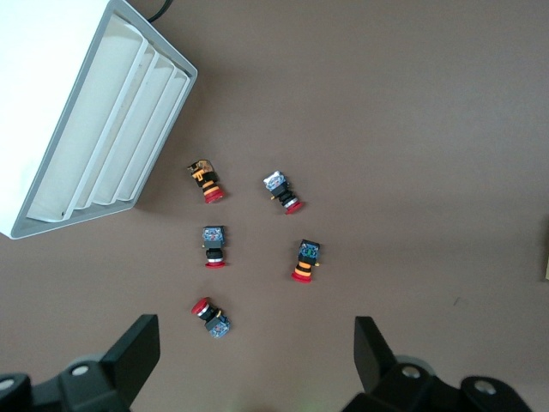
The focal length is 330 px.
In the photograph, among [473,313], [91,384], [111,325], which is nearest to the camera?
[91,384]

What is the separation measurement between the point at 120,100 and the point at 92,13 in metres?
0.106

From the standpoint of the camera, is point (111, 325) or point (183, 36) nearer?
point (183, 36)

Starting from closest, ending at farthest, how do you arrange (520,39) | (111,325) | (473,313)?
(520,39) → (473,313) → (111,325)

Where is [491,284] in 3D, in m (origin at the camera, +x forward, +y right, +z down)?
(0.628, 0.410, 0.143)

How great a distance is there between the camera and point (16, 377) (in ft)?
0.337

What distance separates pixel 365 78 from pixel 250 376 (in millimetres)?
620

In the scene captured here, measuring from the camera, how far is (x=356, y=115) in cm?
59.9

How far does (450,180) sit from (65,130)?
60.3cm

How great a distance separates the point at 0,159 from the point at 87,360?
0.347m

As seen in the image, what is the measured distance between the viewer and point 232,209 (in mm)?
634

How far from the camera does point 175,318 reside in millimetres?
670

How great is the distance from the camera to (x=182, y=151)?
0.624 metres

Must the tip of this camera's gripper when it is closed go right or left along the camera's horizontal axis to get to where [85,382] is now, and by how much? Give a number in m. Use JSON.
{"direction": "left", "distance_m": 0.049}

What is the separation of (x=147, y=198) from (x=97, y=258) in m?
0.164

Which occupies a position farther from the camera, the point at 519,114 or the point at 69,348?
the point at 69,348

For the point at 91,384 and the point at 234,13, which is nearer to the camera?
the point at 91,384

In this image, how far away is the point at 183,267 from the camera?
655 mm

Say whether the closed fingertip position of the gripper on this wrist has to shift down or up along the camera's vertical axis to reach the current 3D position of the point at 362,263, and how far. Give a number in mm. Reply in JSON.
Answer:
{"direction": "down", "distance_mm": 40}

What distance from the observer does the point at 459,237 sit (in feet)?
2.032

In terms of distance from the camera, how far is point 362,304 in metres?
0.646

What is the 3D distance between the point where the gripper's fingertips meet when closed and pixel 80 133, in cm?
34.3

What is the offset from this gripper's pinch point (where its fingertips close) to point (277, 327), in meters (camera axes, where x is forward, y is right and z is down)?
(0.497, 0.011, 0.172)

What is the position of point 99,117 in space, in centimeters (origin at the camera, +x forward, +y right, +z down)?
(39.8, -21.5, -11.2)

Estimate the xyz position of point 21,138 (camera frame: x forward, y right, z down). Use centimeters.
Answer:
(34.5, -26.7, -7.4)

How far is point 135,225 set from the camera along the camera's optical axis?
648mm

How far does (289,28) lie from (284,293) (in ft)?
1.600
